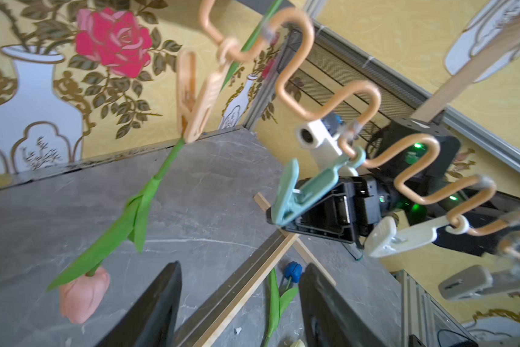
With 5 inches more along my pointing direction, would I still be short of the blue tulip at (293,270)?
yes
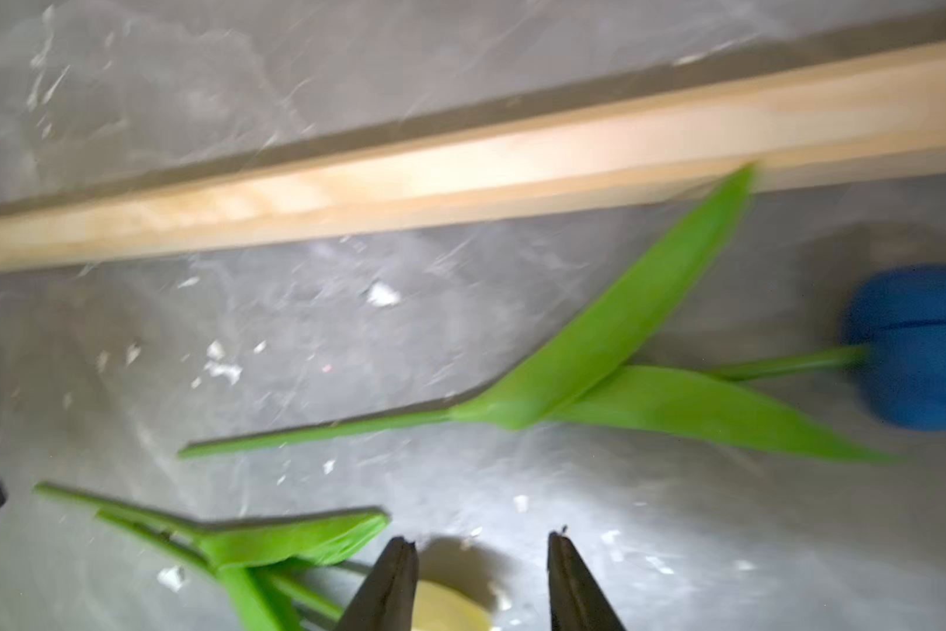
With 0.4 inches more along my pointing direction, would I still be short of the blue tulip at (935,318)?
yes
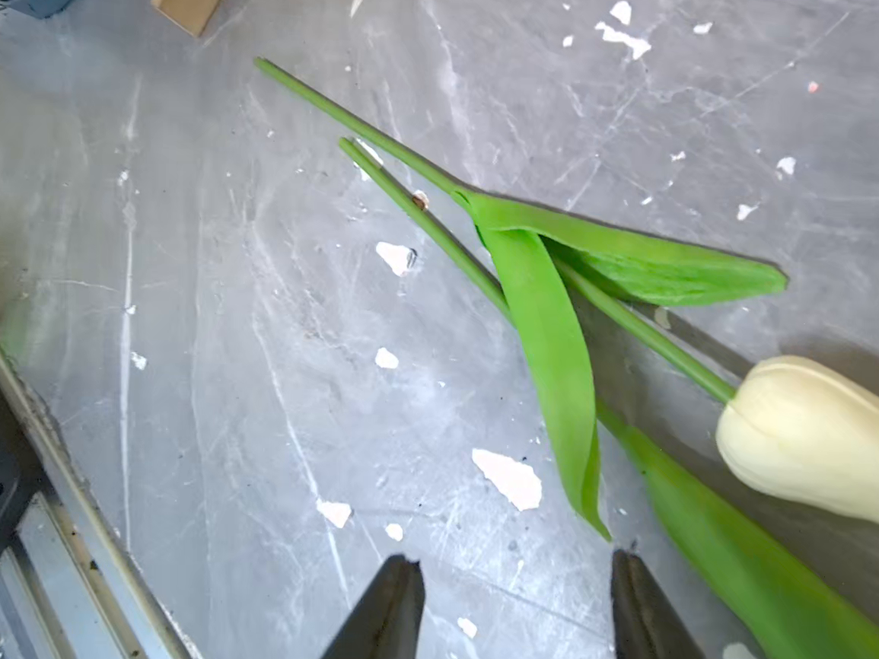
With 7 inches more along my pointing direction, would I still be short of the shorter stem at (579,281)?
no
